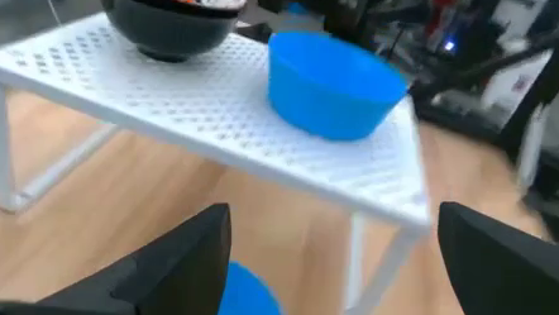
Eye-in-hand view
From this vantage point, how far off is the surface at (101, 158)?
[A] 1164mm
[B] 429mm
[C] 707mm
B

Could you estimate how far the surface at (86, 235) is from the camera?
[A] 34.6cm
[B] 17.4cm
A

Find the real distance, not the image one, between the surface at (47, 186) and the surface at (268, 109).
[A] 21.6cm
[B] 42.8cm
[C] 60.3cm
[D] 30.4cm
A

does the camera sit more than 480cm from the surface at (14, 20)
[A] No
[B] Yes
A

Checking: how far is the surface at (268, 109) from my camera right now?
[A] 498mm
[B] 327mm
B

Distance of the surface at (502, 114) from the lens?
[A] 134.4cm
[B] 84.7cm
B

